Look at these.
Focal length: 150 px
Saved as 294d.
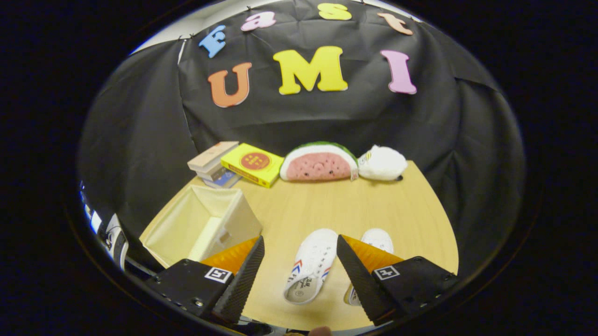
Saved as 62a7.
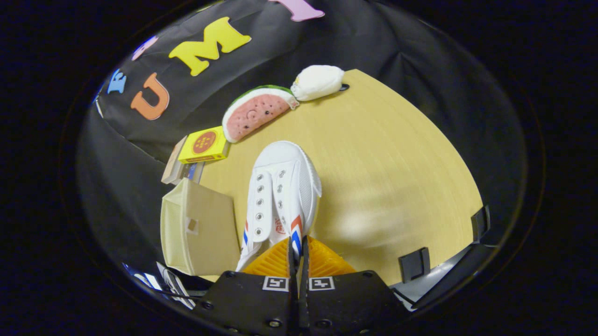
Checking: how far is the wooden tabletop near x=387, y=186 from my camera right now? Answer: 0.251m
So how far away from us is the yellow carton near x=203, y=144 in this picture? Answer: 0.529m
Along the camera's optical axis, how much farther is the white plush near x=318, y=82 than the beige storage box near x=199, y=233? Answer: 0.143m
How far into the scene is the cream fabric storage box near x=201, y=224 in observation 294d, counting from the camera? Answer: 0.370m
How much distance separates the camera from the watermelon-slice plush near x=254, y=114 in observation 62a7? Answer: 0.449m
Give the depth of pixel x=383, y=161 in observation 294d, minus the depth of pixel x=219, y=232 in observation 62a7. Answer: 0.185m
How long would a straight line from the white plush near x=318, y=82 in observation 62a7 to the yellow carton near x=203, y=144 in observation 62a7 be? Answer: 0.523m
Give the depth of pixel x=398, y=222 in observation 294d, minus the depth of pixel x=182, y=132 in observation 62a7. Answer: -0.367m
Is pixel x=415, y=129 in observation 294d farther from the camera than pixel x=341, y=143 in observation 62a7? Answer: yes
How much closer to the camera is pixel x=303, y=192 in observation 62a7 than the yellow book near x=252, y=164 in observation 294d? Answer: 0.454m
